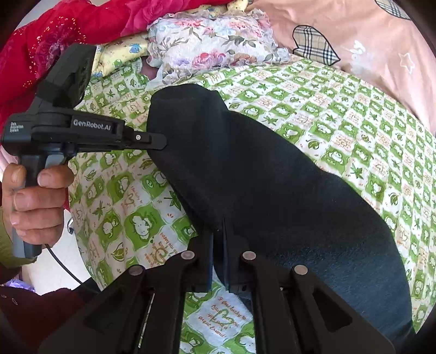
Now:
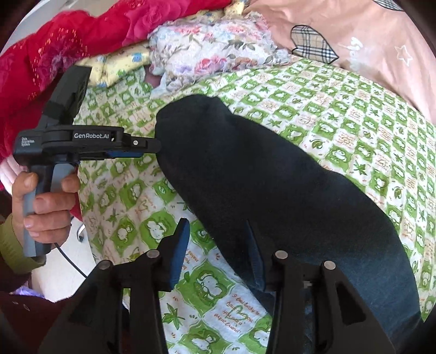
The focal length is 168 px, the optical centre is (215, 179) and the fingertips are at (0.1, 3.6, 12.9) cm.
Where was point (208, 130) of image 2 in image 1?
[201, 124]
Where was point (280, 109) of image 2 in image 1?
[277, 107]
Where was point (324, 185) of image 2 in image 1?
[320, 187]
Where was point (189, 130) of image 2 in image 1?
[184, 123]
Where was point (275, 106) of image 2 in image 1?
[272, 103]
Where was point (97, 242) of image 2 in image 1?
[83, 235]
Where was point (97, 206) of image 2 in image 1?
[84, 198]
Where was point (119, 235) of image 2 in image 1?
[104, 229]
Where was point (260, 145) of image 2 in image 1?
[256, 142]
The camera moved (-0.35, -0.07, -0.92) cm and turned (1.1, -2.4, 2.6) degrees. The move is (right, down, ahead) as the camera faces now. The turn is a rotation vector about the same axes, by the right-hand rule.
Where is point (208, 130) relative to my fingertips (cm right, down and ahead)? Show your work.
In image 1: (201, 124)
Lens distortion: small
With the camera's turn undone = (201, 124) rotated by (-1.1, 2.4, -2.6) degrees = (206, 128)
Disparity in x = 206 - 208 = -2 px, too small to triangulate
Depth by eye ~ 22.0 cm
Right of the camera ~ -1.0 cm
Down from the camera ~ -6.7 cm
From the fingertips = (right, down, depth) - fingertips = (-1.0, -6.7, 22.0) - (0.1, 3.6, 12.9) = (-1.1, -10.3, 9.1) cm
Is that point where the fingertips would close? no
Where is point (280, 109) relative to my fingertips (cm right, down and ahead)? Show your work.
In image 1: (277, 107)
Lens distortion: too large to triangulate
Depth by eye ~ 28.2 cm
Right of the camera ~ 12.3 cm
Down from the camera ~ -13.4 cm
From the fingertips = (right, down, depth) - fingertips = (12.3, -13.4, 28.2) - (0.1, 3.6, 12.9) = (12.2, -17.0, 15.3) cm
Is that point where the fingertips would close? no
